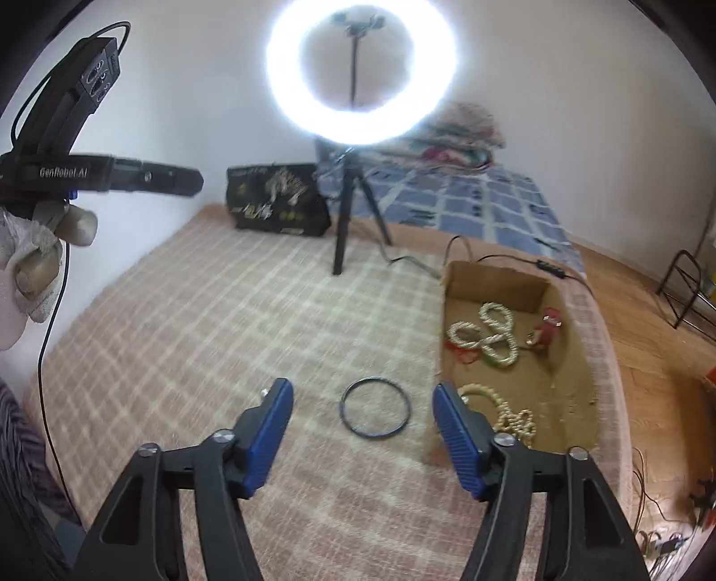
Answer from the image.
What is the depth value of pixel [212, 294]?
15.9 in
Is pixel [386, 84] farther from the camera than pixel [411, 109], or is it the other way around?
Pixel [386, 84]
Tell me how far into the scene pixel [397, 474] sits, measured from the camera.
8.5 in
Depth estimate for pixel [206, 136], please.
22.4 in
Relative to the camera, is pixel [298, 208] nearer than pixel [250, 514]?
No
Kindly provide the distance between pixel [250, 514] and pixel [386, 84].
69.0 in
